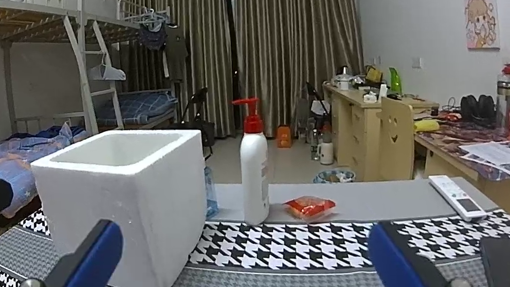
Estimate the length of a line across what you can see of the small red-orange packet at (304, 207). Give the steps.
Actual span ~ 7.8 cm
Endpoints: (284, 204), (330, 212)
Apparent span = sqrt((330 - 284)**2 + (212 - 204)**2) = 47 px
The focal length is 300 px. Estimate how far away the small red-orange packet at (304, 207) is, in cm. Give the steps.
Depth = focal length * actual span / apparent span = 300 * 7.8 / 47 = 49.8 cm
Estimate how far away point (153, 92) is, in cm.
387.3
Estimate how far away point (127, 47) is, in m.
3.970
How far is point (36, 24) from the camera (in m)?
1.711
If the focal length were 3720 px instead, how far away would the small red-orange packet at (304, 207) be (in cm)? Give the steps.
Depth = focal length * actual span / apparent span = 3720 * 7.8 / 47 = 617.4 cm
